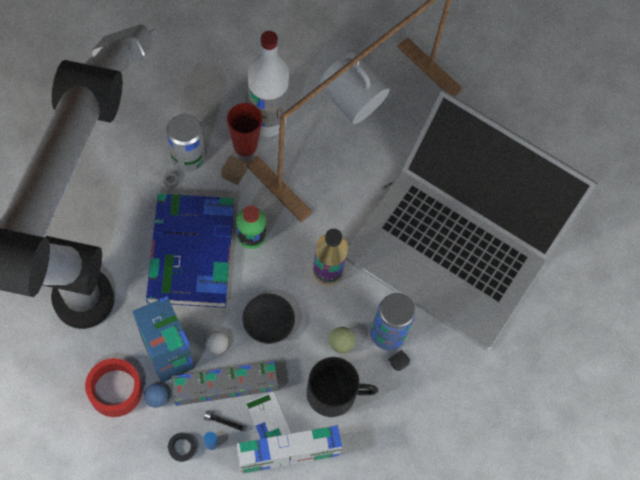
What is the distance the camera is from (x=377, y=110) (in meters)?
2.192

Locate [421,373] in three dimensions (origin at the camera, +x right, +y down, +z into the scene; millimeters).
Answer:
(187, 245, 1991)

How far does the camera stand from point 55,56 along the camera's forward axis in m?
2.198

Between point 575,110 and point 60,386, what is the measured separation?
1154mm

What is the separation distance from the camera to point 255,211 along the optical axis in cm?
197.3

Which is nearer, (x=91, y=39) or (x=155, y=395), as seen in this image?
(x=155, y=395)

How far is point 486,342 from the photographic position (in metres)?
2.007

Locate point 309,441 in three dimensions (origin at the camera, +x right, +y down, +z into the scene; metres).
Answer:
(-0.018, 0.343, 1.846)

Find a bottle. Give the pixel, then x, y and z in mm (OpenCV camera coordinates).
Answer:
(330, 257), at (19, 31, 1922)

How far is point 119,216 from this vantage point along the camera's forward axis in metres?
2.075

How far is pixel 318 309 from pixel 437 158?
369 millimetres

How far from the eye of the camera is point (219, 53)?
87.46 inches

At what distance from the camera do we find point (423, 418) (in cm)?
195.9

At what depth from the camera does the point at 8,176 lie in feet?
6.869

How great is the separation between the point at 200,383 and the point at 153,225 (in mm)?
337

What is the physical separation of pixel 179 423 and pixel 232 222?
0.399 meters

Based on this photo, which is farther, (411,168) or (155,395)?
(411,168)

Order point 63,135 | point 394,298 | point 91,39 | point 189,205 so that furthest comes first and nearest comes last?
point 91,39, point 189,205, point 394,298, point 63,135
